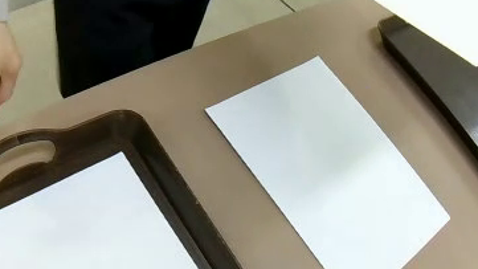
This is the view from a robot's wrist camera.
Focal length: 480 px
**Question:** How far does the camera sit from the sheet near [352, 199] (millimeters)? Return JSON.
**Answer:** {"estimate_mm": 570}

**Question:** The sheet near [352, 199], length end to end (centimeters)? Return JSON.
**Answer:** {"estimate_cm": 29.4}

